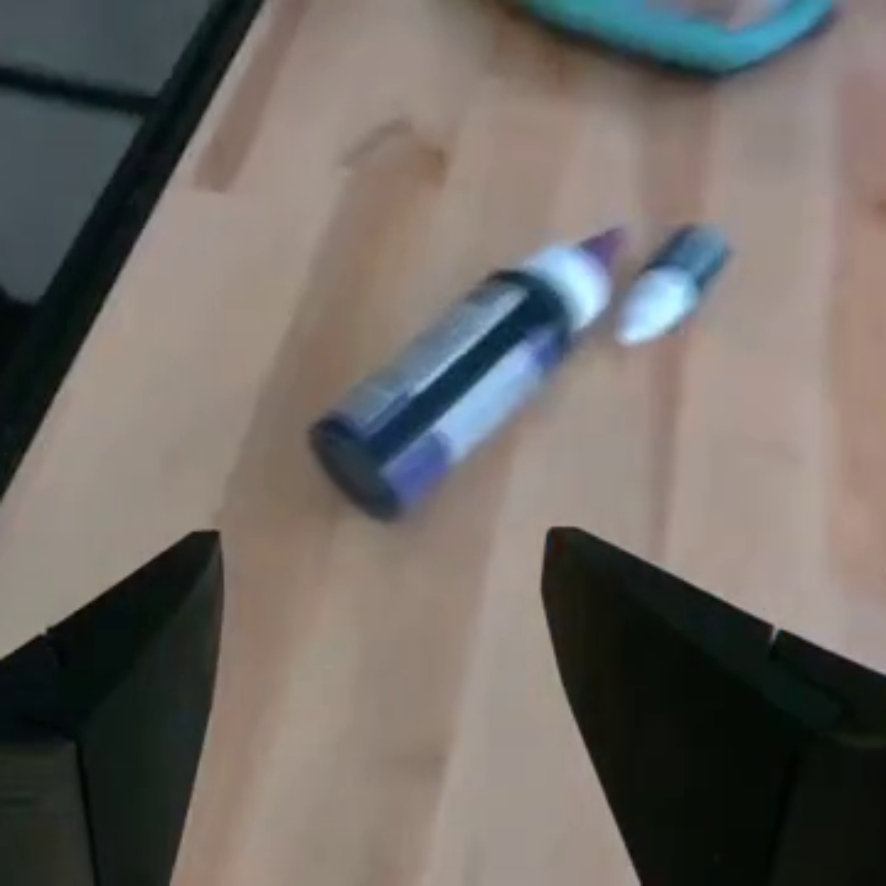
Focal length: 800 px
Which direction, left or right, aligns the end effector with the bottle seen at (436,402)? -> Right
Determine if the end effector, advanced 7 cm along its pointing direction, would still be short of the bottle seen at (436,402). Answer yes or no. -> Yes
